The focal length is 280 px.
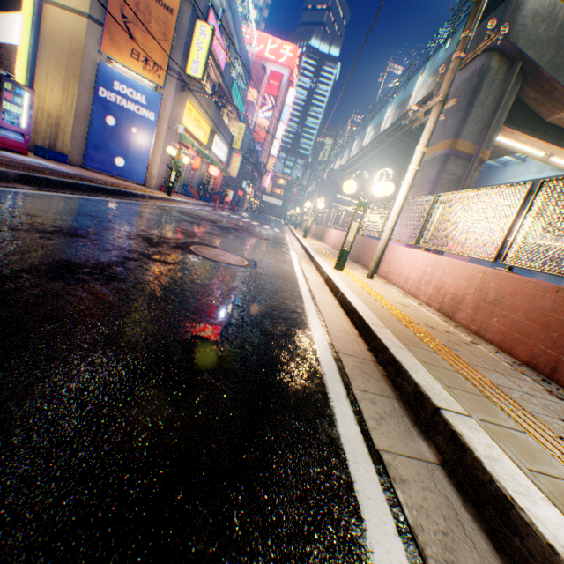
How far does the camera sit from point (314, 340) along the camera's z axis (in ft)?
8.64

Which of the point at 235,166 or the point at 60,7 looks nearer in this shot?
the point at 60,7

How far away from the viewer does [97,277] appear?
2.45 metres

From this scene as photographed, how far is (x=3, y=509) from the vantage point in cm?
77

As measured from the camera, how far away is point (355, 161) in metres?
33.5

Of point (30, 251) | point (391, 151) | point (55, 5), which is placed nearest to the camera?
point (30, 251)

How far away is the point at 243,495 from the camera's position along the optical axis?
40.2 inches

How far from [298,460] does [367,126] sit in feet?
107

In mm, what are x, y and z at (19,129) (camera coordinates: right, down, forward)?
(-8273, -4825, 8898)

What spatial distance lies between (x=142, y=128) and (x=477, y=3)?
13316mm

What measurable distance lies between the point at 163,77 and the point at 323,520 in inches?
678

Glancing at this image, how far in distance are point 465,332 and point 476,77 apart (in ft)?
32.9

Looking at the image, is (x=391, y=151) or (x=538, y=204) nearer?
(x=538, y=204)

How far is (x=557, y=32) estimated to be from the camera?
855 cm

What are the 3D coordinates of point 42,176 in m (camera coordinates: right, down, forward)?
(-5.06, -2.23, 5.96)

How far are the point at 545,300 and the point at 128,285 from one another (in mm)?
4466

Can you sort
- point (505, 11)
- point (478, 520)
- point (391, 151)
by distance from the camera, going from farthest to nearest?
point (391, 151), point (505, 11), point (478, 520)

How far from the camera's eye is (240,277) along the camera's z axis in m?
4.02

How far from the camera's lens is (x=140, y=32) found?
12.2 meters

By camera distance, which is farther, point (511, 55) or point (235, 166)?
point (235, 166)

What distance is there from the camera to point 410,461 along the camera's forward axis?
1.45m

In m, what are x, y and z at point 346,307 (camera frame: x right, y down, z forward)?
(0.88, 0.35, 3.83)

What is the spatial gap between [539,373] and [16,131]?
13738 millimetres
